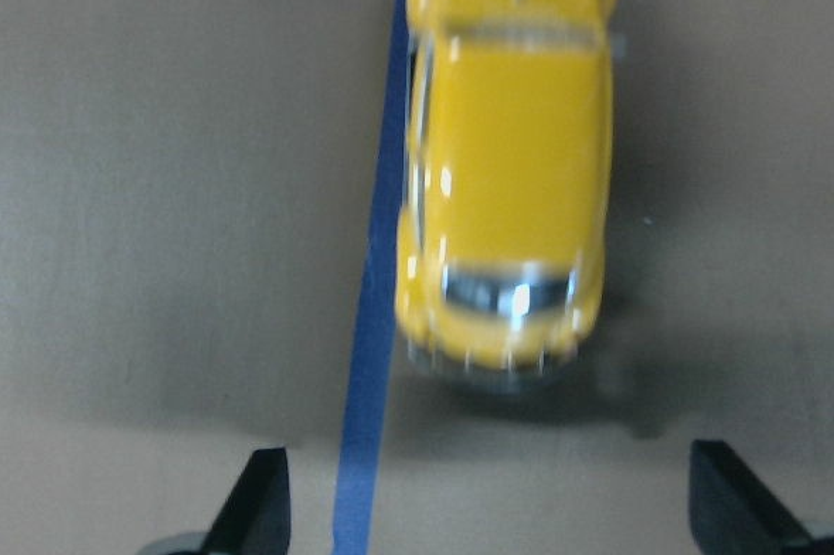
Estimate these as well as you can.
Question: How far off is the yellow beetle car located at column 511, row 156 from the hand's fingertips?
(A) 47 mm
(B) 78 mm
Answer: B

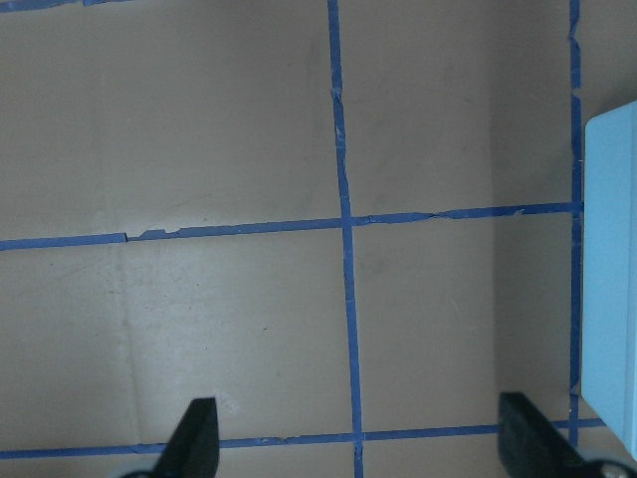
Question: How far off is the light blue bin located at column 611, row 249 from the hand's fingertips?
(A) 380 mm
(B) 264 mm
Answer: A

